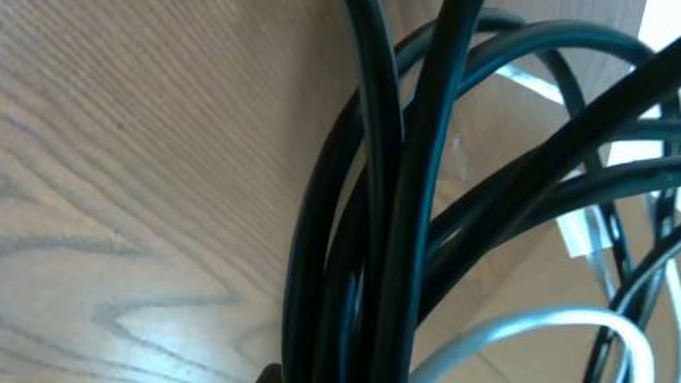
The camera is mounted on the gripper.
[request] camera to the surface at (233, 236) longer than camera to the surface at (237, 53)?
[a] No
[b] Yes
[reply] b
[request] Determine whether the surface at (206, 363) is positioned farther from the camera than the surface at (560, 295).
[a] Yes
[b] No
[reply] b
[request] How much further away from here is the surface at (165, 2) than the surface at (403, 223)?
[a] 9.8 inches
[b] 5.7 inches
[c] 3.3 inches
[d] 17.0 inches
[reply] b
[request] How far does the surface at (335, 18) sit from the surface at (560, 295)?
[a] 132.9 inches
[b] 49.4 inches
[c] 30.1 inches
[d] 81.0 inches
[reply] c
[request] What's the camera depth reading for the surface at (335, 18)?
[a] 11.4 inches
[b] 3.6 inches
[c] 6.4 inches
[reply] a
